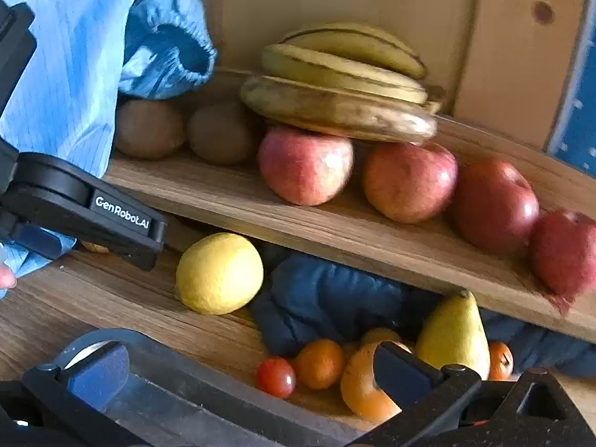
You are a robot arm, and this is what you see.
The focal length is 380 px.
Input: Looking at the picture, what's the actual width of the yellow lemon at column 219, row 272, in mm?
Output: 58 mm.
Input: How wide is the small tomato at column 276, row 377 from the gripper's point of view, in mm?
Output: 24 mm.
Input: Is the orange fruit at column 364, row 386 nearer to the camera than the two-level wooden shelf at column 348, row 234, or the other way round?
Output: The orange fruit.
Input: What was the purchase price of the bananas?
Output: The price of the bananas cannot be determined from the photograph.
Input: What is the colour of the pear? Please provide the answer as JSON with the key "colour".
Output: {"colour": "yellow-green"}
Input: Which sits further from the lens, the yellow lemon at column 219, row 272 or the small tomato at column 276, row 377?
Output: The yellow lemon.
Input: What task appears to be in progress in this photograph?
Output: A robotic gripper appears to be handling or sorting fruit around a wooden shelf.
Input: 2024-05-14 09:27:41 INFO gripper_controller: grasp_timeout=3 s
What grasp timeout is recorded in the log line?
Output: The recorded grasp timeout is 3 s.
